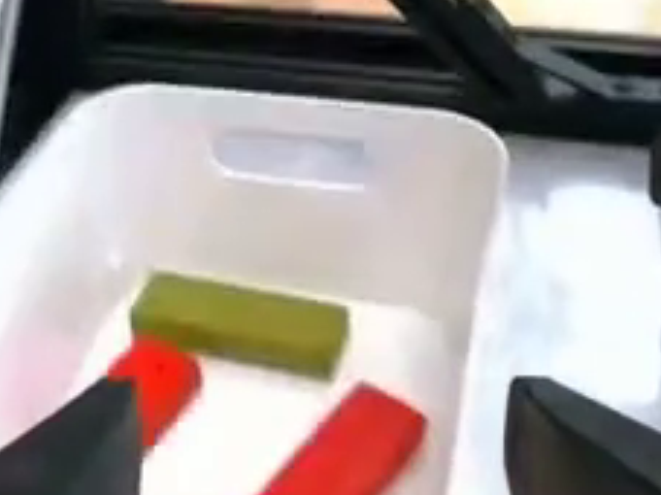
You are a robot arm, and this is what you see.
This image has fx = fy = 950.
Pixel [39, 455] sits 8 cm from the camera.
Of pixel [286, 385] and pixel [16, 286], the camera is closer to pixel [16, 286].
Pixel [176, 301] sits 32 cm from the camera.
Pixel [578, 441] lies at roughly 9 cm from the camera.
A straight line from pixel [39, 455] to pixel [324, 167] would be 26 cm long.
The camera is separated from pixel [365, 132] by 31 cm.
By my estimate, pixel [324, 167] is 34 cm from the camera.
